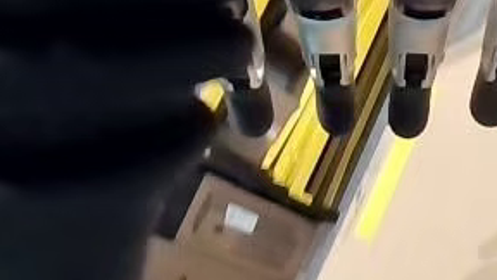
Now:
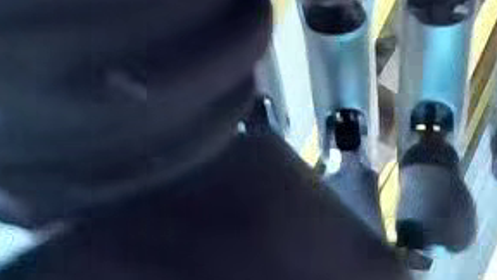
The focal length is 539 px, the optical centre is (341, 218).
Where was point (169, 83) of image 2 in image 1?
on the gripper
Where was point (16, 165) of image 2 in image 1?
on the gripper
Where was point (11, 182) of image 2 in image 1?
on the gripper
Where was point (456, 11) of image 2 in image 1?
on the gripper
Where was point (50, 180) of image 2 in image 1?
on the gripper
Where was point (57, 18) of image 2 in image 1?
on the gripper
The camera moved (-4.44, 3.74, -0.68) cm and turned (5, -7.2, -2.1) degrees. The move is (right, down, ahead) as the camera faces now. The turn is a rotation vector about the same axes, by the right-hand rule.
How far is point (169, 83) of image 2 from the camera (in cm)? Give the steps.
In image 1: it moves with the camera, so can't triangulate
Depth ≈ 6.3 cm
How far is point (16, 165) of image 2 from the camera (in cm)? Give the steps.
In image 1: it moves with the camera, so can't triangulate
Depth ≈ 6.4 cm
